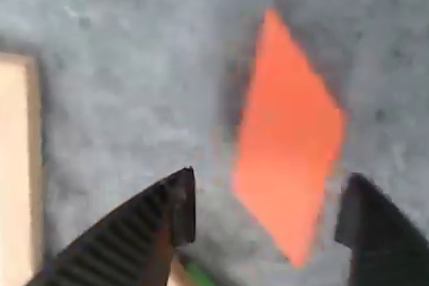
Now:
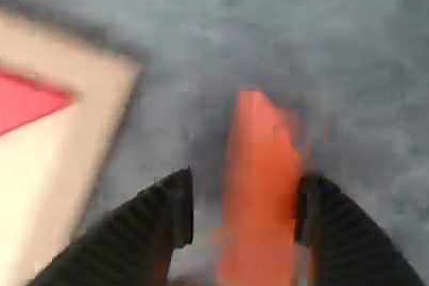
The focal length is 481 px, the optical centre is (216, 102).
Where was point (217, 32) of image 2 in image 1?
[92, 12]
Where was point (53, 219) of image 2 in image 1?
[9, 208]
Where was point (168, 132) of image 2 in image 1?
[85, 111]
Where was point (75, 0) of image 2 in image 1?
out of view
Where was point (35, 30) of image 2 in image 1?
out of view
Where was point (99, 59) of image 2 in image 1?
out of view
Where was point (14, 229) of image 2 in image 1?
out of view
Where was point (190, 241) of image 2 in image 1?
on the gripper
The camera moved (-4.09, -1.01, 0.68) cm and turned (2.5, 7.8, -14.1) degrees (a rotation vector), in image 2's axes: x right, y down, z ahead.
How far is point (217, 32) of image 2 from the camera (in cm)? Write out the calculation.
In image 1: (92, 12)
Lens distortion: small
With the camera's turn undone = (92, 12) rotated by (-2.5, -7.8, 14.1) degrees = (46, -6)
Disparity in x = 46 - 217 = -171 px
Pixels from centre = 46 - 216 = -170 px
Depth = (focal length × move right - pixels from centre × move ahead) / disparity = (481 × (-4.09) - (-170) × 0.68) / (-171) = (-1967.29 - (-115.6)) / (-171) = -1851.69 / (-171) = 10.8 cm
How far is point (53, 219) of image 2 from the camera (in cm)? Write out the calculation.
In image 1: (9, 208)
Lens distortion: small
With the camera's turn undone = (9, 208) rotated by (-2.5, -7.8, 14.1) degrees = (-100, 172)
Disparity in x = -100 - 53 = -153 px
Pixels from centre = -100 - 216 = -316 px
Depth = (focal length × move right - pixels from centre × move ahead) / disparity = (481 × (-4.09) - (-316) × 0.68) / (-153) = (-1967.29 - (-214.88)) / (-153) = -1752.41 / (-153) = 11.5 cm
